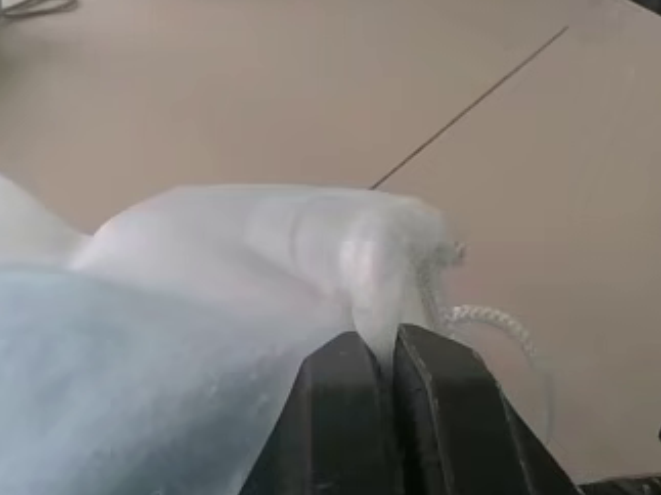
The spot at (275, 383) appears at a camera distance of 0.089 meters.
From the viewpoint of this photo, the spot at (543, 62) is 0.570 meters away.
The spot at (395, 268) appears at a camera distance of 0.101 meters.
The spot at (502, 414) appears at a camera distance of 0.074 meters.
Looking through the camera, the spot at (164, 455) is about 0.083 meters away.
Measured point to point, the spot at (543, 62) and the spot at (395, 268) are 0.506 meters apart.
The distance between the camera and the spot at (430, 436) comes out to 0.071 meters.
